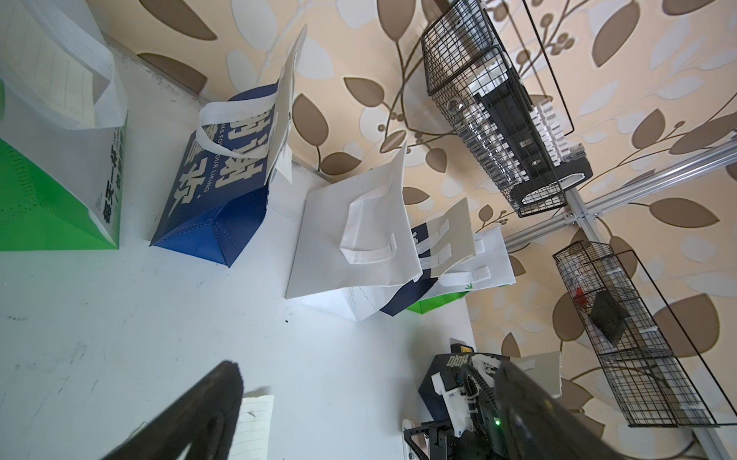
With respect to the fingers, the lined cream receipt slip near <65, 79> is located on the left.
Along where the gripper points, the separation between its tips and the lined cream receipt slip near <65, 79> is 18 cm.
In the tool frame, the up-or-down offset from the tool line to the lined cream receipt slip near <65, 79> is 10 cm up.
